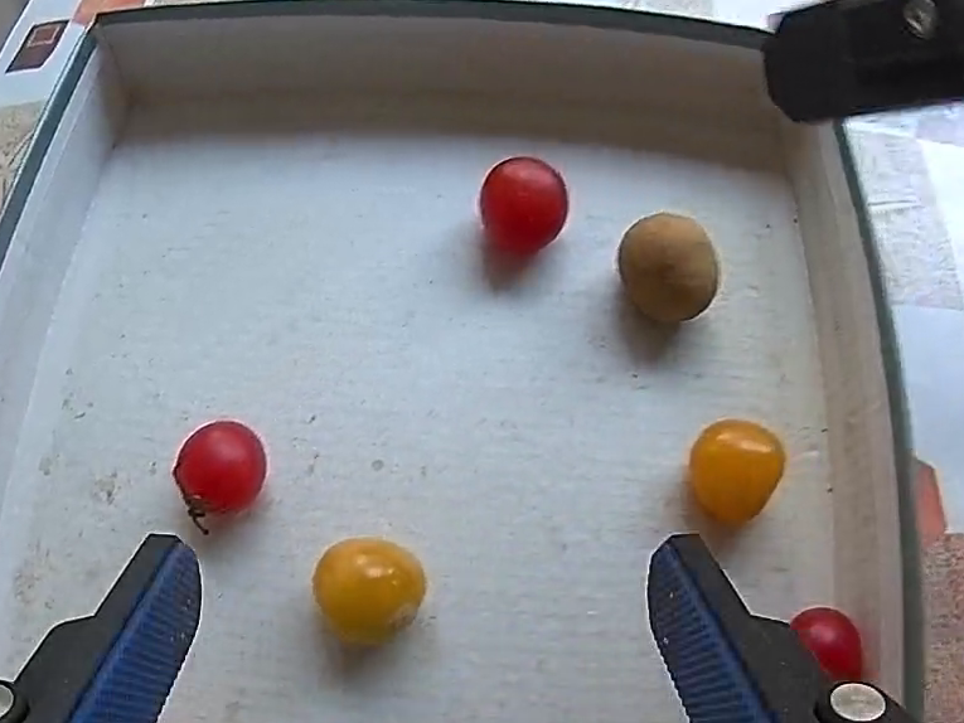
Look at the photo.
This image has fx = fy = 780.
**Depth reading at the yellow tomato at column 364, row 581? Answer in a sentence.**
The camera's distance to the yellow tomato at column 364, row 581 comes out to 14.4 cm.

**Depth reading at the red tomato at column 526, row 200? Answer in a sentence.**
From the lens, the red tomato at column 526, row 200 is about 18.0 cm away.

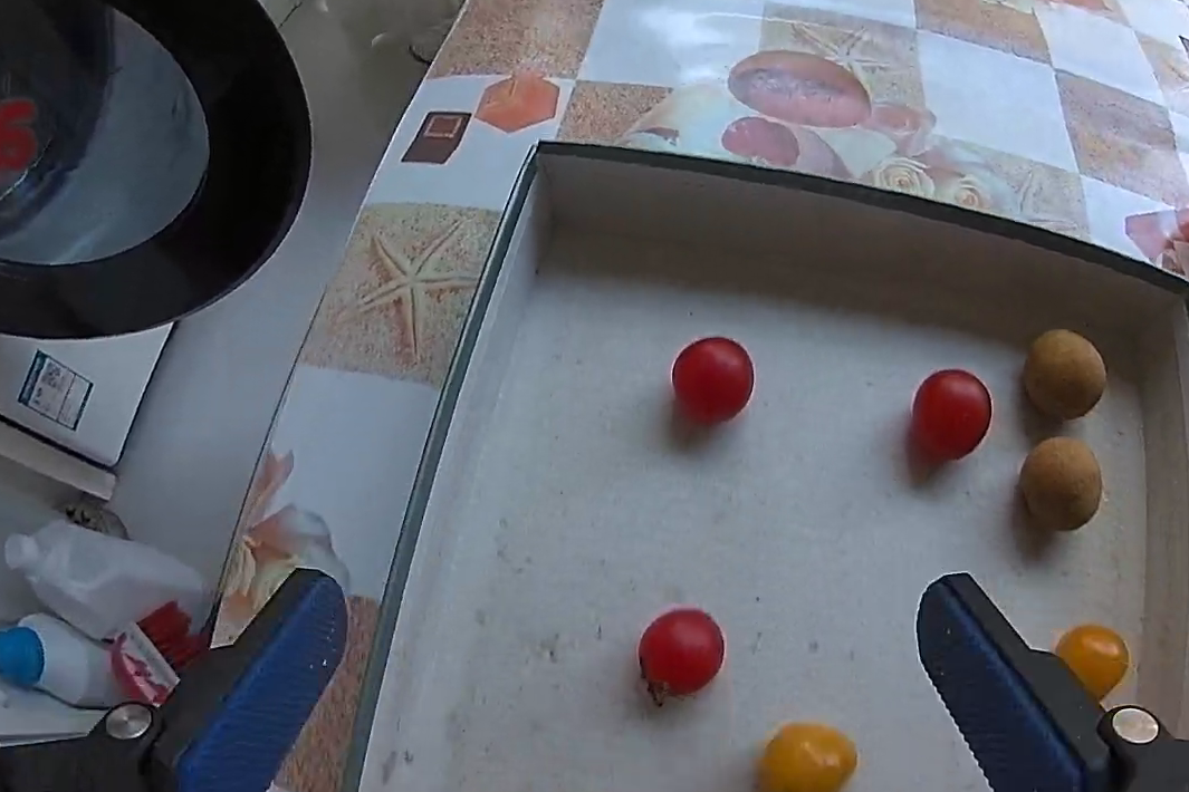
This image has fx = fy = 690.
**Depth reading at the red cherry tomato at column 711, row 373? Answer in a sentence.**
The camera's distance to the red cherry tomato at column 711, row 373 comes out to 17.3 cm.

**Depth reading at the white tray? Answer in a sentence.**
From the lens, the white tray is about 15.0 cm away.

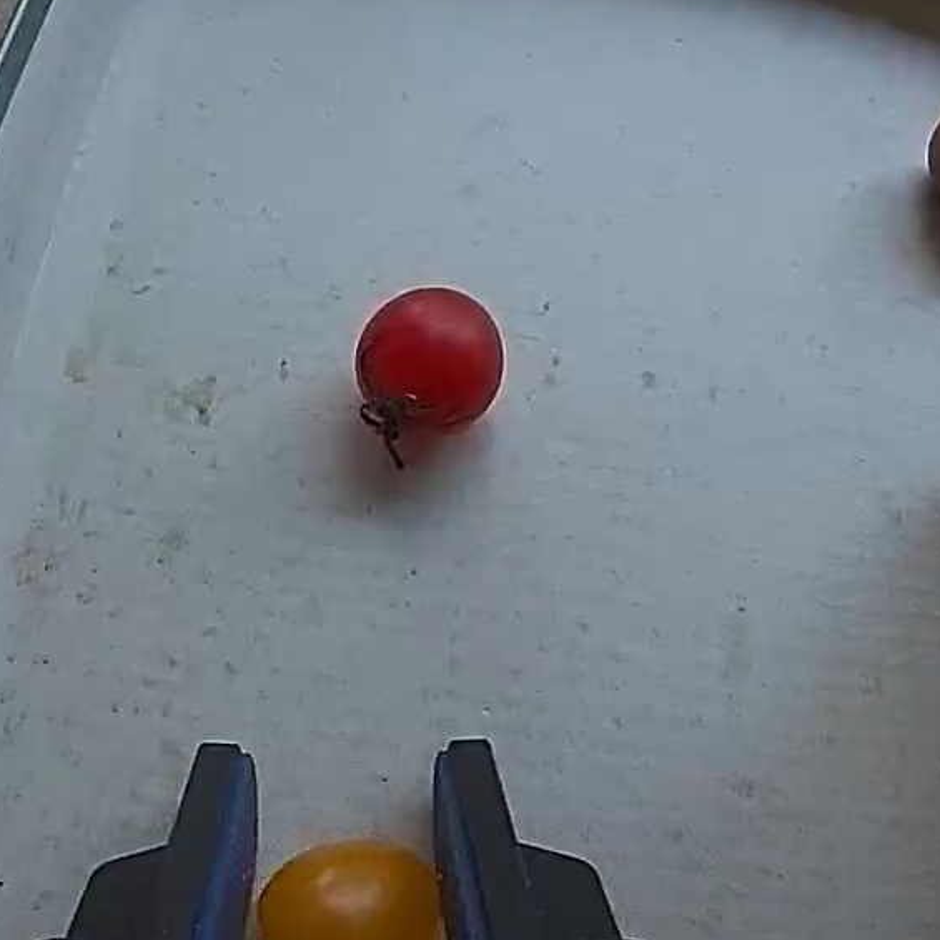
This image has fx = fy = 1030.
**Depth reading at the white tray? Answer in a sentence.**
The camera's distance to the white tray comes out to 16.8 cm.

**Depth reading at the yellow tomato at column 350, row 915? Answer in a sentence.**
From the lens, the yellow tomato at column 350, row 915 is about 10.9 cm away.

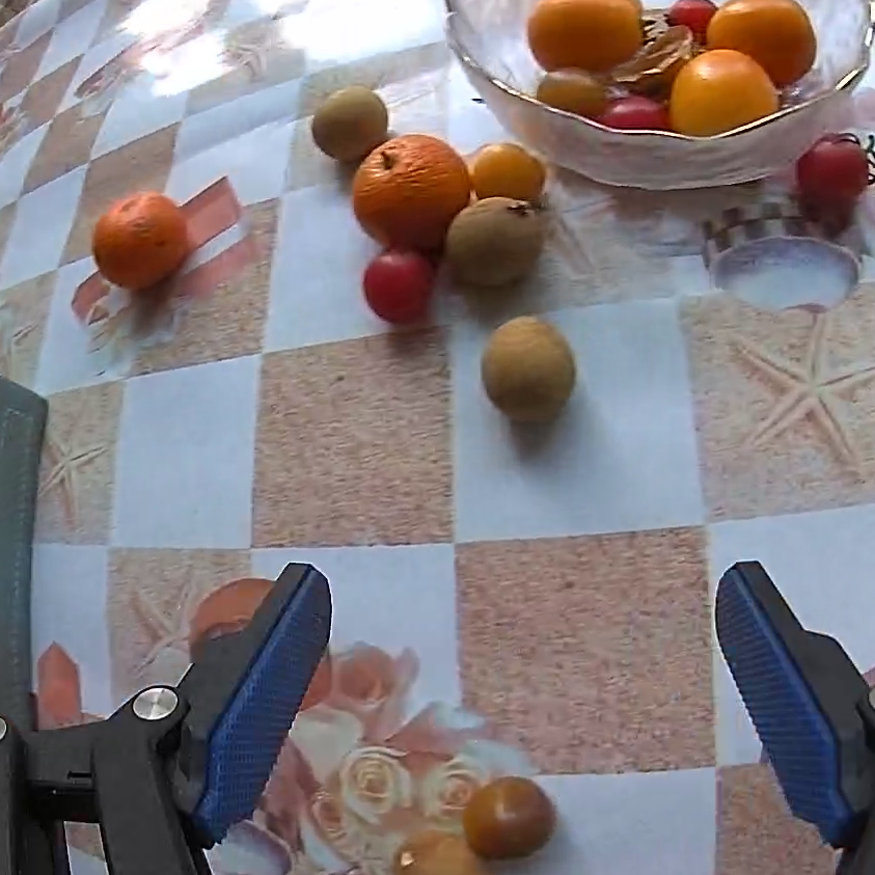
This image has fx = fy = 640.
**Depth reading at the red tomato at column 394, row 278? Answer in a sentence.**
The camera's distance to the red tomato at column 394, row 278 comes out to 17.4 cm.

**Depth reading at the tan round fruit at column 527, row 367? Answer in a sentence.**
From the lens, the tan round fruit at column 527, row 367 is about 15.6 cm away.

